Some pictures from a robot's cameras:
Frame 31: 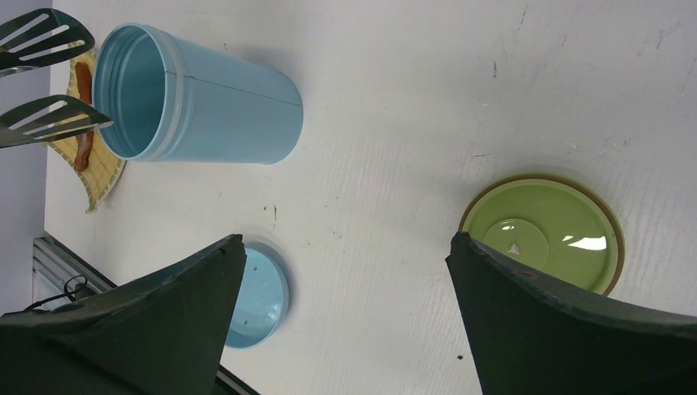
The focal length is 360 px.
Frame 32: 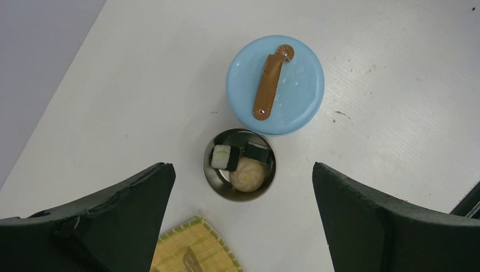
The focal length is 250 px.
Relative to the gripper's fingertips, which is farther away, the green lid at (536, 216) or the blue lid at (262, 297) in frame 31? The blue lid
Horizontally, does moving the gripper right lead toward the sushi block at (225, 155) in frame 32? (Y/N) N
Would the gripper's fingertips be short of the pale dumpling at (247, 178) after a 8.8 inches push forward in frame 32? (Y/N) N
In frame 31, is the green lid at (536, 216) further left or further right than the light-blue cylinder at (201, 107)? Right
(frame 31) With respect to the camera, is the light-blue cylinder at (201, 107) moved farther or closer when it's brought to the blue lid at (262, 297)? Farther
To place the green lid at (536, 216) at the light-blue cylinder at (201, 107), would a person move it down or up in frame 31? Up
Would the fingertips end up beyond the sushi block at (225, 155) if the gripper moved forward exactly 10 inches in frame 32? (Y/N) Y
